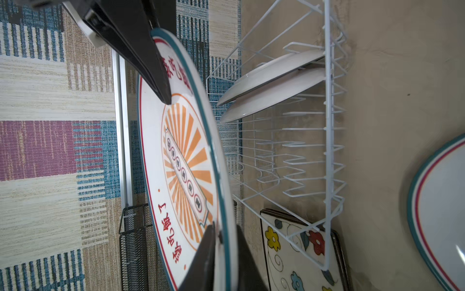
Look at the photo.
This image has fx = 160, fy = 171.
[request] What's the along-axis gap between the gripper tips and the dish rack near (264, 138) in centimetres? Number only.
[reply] 35.7
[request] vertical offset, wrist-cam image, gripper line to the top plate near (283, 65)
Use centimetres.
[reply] up 7.6
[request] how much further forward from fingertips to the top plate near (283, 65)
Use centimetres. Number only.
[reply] 15.5
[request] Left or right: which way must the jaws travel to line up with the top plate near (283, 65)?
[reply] right
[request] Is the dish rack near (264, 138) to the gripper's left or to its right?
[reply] right
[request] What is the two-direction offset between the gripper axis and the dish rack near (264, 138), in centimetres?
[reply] right 11.2, then down 11.6
